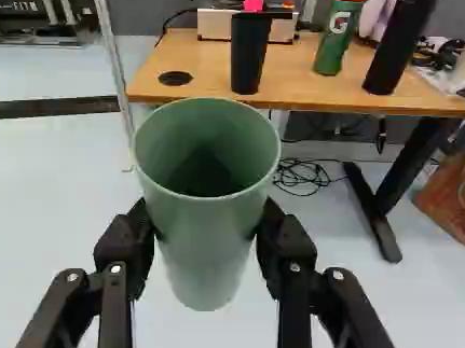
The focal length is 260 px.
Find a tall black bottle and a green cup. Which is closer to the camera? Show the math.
Tall black bottle: at (416, 1), depth ≈ 50.0 cm
Green cup: at (208, 152), depth ≈ 18.5 cm
Depths: 18.5 < 50.0
Closer: green cup
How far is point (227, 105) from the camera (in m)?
0.159
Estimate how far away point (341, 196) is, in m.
1.261
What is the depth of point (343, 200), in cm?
124.2
